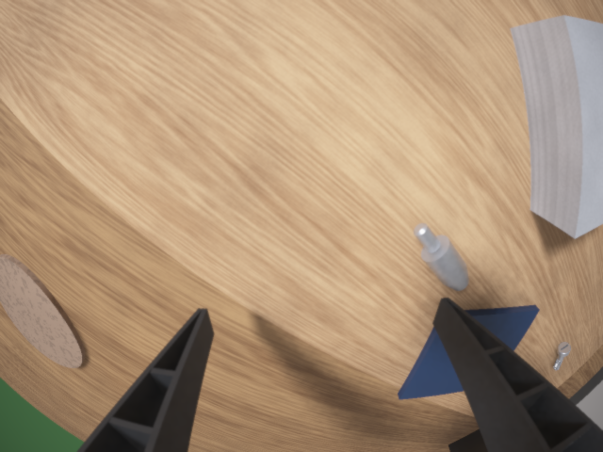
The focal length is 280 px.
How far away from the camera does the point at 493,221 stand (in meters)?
0.09

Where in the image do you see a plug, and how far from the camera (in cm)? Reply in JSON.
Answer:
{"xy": [442, 258], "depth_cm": 8.4}

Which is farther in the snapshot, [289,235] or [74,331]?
[74,331]

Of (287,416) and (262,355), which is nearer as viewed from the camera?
(262,355)

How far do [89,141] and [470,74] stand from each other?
13.8 centimetres

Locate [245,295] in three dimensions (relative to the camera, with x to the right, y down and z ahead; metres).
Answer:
(-0.022, 0.027, 0.105)

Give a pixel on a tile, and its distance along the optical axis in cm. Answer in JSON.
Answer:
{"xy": [437, 364], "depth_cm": 11.8}

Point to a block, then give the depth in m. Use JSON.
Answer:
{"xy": [564, 119], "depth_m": 0.055}

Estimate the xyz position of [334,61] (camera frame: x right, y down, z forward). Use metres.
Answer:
(0.010, -0.048, 0.071)

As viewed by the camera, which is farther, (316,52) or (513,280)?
(513,280)

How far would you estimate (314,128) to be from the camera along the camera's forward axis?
80 mm

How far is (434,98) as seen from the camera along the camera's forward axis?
0.244 feet

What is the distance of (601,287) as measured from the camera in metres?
0.11

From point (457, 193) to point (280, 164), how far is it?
0.06 metres

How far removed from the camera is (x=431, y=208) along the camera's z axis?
0.09 meters

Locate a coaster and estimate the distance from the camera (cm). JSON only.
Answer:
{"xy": [39, 314], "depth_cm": 11.8}

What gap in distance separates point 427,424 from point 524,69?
22.6 centimetres

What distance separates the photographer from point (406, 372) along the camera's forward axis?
0.13m

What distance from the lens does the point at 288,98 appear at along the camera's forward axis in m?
0.08

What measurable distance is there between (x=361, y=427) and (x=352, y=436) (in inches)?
0.70

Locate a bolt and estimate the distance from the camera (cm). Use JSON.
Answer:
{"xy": [562, 351], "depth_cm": 12.0}

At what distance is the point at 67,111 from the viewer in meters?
0.07
